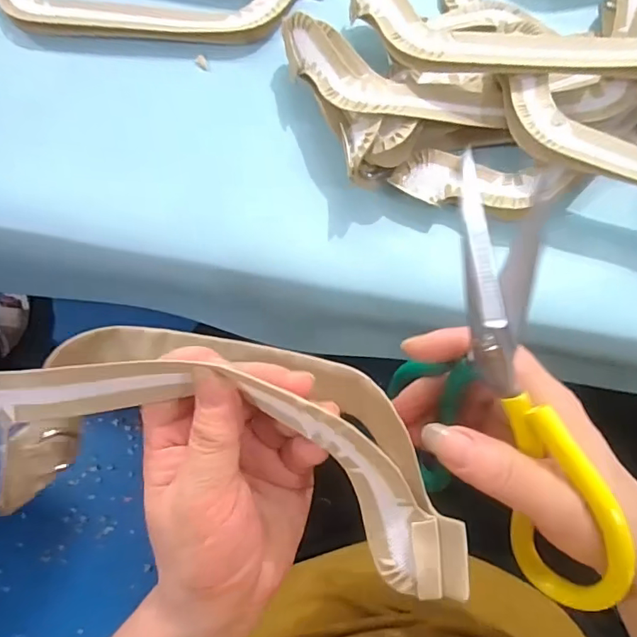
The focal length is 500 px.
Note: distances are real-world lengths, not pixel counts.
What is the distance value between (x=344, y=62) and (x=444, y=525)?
0.276 metres

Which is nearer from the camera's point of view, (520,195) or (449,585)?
(449,585)

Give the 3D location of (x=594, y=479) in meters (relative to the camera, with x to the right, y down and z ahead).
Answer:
(0.107, 0.063, 0.182)

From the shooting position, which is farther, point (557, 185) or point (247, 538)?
point (557, 185)

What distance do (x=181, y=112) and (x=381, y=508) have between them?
30.8 cm

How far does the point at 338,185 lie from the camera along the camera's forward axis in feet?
1.105

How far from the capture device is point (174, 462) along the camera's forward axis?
214 millimetres

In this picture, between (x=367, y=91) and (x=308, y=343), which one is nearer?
(x=367, y=91)

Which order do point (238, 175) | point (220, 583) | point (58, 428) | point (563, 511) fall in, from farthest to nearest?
point (238, 175) → point (58, 428) → point (220, 583) → point (563, 511)

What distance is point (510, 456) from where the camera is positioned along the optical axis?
0.190 metres

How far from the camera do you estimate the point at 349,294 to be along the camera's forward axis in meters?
0.339

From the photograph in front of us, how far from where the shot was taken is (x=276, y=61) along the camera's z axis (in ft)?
1.193

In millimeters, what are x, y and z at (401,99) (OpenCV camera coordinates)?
(52, -133, 308)

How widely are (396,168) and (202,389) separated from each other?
19.7 centimetres

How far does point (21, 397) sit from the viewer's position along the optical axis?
22.4cm

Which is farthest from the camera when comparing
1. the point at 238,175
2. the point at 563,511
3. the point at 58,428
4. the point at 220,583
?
the point at 238,175

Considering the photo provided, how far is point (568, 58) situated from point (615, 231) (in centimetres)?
11.1

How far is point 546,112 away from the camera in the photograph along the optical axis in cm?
29.4

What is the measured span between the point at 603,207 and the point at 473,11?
0.167 meters

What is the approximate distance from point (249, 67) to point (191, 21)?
57 mm

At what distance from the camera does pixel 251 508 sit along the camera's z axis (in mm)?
213

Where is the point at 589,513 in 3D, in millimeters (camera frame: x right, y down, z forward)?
(105, 76, 182)

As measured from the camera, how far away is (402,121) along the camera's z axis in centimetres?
31.2
